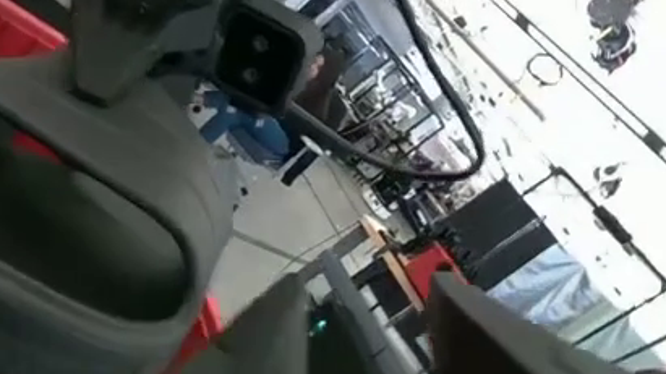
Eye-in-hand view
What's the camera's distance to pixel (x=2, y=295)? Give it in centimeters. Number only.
12.5
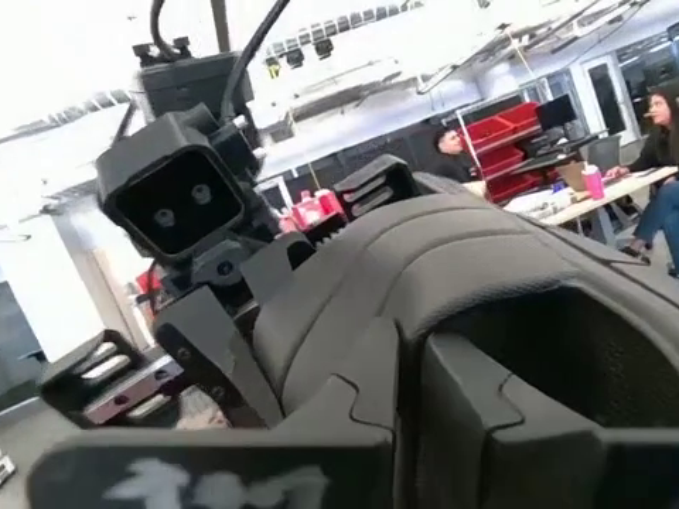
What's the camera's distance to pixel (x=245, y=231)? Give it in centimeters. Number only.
21.3
